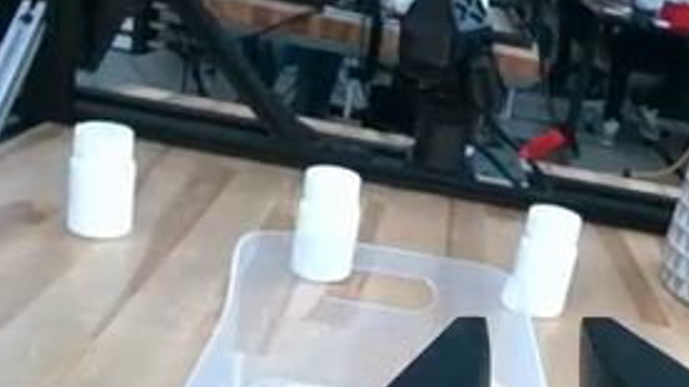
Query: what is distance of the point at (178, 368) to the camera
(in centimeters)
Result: About 44.2 cm from the camera.
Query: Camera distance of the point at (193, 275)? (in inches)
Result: 21.4 in or so.
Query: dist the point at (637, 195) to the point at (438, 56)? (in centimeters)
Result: approx 26.1 cm
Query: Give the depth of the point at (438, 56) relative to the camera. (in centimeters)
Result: Its depth is about 70.9 cm.
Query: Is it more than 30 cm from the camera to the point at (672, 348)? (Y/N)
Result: Y
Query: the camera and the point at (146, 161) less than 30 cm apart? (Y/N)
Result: N
